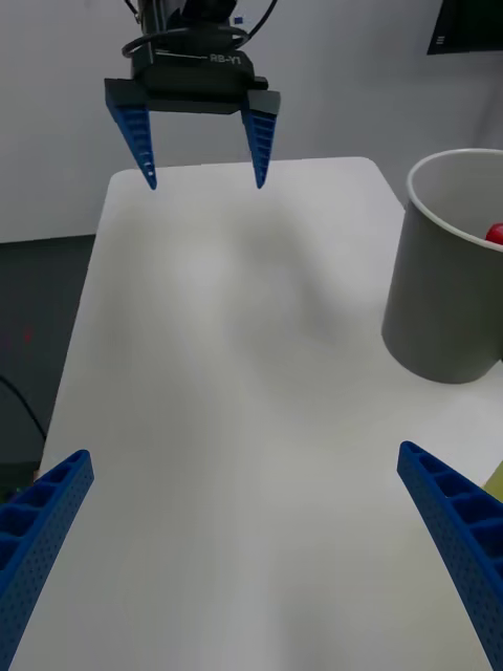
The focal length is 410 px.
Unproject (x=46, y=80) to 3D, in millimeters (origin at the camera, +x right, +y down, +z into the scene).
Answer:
(-735, -948, 1491)

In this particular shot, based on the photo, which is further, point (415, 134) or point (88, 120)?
point (415, 134)

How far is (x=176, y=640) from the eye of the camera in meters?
0.358

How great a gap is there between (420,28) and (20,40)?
1421 millimetres

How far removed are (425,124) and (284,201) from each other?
1343mm

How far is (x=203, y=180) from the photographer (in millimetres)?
903

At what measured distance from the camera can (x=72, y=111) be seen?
5.191 ft

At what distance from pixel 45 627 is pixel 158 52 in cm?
52.1

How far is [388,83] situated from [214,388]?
5.418 ft

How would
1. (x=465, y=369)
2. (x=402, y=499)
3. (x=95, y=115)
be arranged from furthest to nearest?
(x=95, y=115), (x=465, y=369), (x=402, y=499)

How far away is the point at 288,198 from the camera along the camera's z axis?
854 millimetres

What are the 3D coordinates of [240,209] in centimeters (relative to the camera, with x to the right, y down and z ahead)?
(-1.4, -26.0, 82.6)

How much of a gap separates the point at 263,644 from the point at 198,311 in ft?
1.385

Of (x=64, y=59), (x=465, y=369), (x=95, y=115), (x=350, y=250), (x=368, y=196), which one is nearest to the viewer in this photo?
(x=465, y=369)

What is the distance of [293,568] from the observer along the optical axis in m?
0.400

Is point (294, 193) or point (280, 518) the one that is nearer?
point (280, 518)

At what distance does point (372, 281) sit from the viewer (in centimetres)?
68.1

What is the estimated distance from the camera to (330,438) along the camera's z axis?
495mm

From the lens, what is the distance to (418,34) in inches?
59.24

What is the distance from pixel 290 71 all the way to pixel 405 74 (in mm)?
461

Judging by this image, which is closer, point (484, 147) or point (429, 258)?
point (429, 258)

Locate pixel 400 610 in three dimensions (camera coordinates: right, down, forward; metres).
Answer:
(0.142, 0.251, 0.377)

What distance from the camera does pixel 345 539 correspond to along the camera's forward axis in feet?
1.374
